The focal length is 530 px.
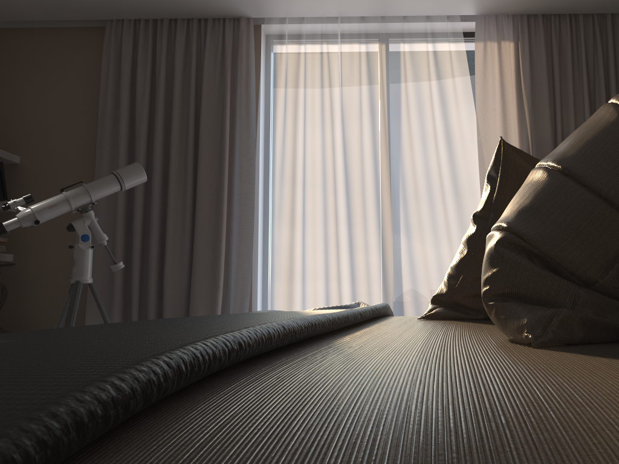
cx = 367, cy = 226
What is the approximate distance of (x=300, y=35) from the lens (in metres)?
3.60

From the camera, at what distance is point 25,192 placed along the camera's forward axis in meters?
3.52

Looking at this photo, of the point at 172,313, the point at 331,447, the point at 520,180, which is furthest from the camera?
the point at 172,313

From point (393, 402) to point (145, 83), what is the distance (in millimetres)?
3600

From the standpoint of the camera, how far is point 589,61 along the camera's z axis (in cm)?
351

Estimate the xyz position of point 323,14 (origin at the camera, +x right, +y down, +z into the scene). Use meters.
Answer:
(-0.29, -1.41, 3.52)

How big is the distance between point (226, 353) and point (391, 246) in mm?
2928

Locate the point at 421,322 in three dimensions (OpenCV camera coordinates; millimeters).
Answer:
(114, 205, 1130)

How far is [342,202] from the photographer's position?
3494 mm

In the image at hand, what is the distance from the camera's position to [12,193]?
3521 millimetres

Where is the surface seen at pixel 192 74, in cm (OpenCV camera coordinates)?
(-114, -99, 347)

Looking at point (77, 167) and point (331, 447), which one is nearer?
point (331, 447)

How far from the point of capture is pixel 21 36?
365 cm

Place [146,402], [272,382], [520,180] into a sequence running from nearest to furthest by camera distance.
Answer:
[146,402], [272,382], [520,180]

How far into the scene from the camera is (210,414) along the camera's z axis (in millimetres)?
339

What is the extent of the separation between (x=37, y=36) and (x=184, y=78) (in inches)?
43.8

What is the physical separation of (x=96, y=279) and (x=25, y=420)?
344cm

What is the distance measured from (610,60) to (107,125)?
130 inches

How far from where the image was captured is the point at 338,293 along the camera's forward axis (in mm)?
3329

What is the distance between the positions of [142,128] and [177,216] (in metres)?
0.62

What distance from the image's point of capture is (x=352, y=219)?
3.38 meters

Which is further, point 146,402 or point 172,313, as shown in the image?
point 172,313

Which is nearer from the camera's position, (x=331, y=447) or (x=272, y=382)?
(x=331, y=447)
